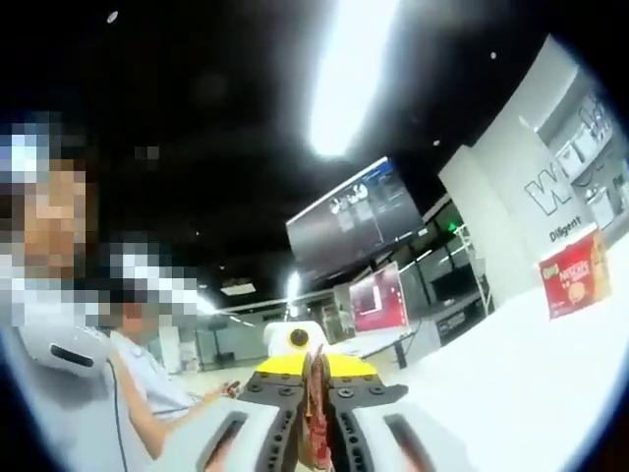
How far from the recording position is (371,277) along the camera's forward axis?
0.827 meters

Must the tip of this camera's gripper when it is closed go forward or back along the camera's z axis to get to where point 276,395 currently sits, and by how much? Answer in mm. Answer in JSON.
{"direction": "back", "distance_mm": 59}

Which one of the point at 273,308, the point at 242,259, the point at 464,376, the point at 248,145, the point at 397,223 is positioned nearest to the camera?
the point at 464,376

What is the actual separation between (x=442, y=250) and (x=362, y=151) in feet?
8.602

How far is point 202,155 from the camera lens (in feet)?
5.756

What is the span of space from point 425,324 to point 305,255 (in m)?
1.849

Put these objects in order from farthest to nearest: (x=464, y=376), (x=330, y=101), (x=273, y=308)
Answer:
(x=273, y=308), (x=330, y=101), (x=464, y=376)

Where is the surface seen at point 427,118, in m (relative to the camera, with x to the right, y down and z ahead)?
(1.275, -1.570, 1.765)

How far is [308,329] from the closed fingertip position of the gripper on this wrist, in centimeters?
13.6

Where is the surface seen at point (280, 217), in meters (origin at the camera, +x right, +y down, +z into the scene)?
(-0.535, -0.542, 3.031)

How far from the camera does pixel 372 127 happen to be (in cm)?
188.8

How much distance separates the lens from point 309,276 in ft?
3.095

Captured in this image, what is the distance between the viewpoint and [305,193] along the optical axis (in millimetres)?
2672

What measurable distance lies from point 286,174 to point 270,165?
0.779ft

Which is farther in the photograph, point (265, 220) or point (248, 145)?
point (265, 220)

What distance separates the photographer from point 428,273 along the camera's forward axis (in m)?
3.994

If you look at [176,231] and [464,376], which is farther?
[176,231]

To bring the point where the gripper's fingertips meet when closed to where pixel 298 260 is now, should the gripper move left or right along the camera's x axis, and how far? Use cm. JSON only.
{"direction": "left", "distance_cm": 9.9}

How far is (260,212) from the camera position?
2846 millimetres

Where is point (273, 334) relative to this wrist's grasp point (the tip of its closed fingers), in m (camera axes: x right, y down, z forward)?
(-0.068, 0.052, 0.131)

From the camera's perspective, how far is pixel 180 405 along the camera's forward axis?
43.7cm

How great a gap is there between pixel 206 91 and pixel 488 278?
12.089 feet

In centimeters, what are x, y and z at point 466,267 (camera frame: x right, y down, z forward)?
(261.3, 23.9, 293.9)

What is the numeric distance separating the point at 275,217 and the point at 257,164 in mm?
1021

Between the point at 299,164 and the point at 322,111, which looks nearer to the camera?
the point at 322,111

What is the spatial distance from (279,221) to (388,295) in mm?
2614

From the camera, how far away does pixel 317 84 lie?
135.0 centimetres
